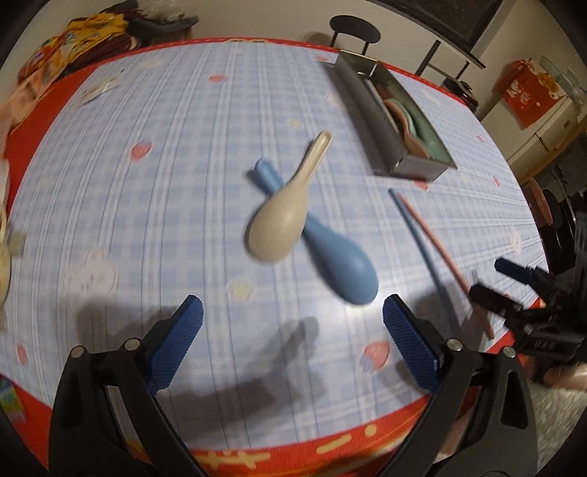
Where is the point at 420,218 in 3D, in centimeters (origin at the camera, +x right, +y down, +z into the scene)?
(13.9, -1.9, 21.9)

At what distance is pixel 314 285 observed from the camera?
17.0 centimetres

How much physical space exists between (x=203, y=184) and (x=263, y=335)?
13.5cm

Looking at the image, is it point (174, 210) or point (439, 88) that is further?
point (439, 88)

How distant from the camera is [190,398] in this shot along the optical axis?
0.383 ft

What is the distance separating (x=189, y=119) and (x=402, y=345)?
278mm

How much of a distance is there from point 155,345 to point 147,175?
171 millimetres

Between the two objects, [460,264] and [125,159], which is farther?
[460,264]

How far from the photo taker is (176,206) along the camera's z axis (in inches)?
6.74

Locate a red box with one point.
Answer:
(531, 91)

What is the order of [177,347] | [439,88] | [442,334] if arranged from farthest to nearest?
[439,88], [442,334], [177,347]

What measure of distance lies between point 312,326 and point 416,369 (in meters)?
0.095

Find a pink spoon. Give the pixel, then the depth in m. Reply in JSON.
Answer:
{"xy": [400, 116], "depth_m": 0.276}

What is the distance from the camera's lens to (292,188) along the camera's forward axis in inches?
7.08

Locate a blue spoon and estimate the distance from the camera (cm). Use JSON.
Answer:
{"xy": [338, 257], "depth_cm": 16.9}

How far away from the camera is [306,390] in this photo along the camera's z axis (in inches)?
5.37

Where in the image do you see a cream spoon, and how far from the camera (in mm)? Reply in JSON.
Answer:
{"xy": [282, 212], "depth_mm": 167}

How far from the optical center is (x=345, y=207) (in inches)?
8.10

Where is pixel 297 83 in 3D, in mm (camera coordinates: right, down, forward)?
(6, -228, 283)

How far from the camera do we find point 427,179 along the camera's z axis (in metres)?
0.253

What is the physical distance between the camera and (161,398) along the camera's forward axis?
0.110 meters
